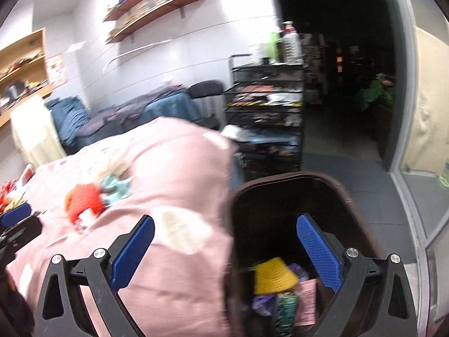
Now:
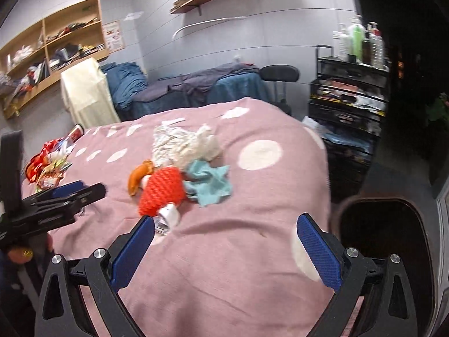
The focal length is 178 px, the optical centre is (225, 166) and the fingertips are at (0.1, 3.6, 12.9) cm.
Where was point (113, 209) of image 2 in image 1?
[54, 224]
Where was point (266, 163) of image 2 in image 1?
[157, 167]
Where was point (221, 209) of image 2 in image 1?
[114, 205]
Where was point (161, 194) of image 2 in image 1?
[79, 203]
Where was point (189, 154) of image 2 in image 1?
[102, 172]
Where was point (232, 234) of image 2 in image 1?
[118, 220]
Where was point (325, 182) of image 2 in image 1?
[221, 176]
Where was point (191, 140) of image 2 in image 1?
[104, 161]
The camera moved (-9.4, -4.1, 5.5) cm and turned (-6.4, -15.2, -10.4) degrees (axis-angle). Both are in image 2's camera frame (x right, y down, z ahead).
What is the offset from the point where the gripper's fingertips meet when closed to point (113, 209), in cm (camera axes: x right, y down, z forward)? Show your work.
Same point in image 1: (54, 224)
Lens distortion: too large to triangulate
Depth: about 22.4 cm
Right of the camera: about -17.0 cm
Down from the camera: about 6.5 cm
From the fingertips = (right, down, depth) - fingertips = (-17.0, 6.5, 22.4) - (0.1, 3.6, 12.9) = (-17.1, 2.9, 9.5) cm
Between the fingers? no
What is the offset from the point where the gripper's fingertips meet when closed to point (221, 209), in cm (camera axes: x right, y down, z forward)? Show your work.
Same point in image 1: (114, 205)
Lens distortion: too large to triangulate
Depth: about 18.8 cm
Right of the camera = (x - centre x) * depth / focal length = (221 - 225) * 18.8 / 178 = -0.4 cm
Down from the camera = (y - centre y) * depth / focal length = (209 - 166) * 18.8 / 178 = 4.5 cm
From the fingertips = (right, down, depth) - fingertips = (-0.4, 4.5, 18.8) - (0.1, 3.6, 12.9) = (-0.5, 0.9, 5.9) cm
Between the fingers? no
